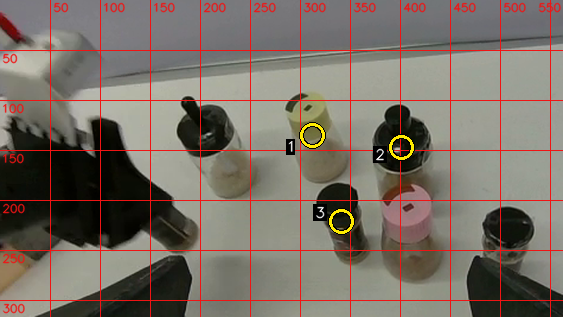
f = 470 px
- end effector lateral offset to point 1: Left: 1.7 centimeters
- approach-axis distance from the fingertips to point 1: 31.6 centimeters
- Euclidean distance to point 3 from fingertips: 29.7 centimeters
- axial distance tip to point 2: 25.8 centimeters
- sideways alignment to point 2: Right: 7.2 centimeters
